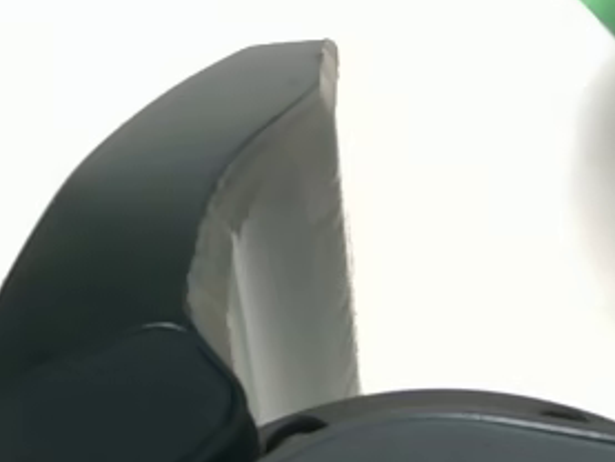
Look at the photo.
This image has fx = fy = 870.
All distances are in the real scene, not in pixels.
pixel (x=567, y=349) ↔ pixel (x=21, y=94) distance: 9.6 in
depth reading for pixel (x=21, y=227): 15.4 in
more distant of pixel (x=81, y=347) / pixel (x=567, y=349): pixel (x=567, y=349)
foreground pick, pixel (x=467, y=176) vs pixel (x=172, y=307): pixel (x=172, y=307)
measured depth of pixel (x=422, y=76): 11.3 in
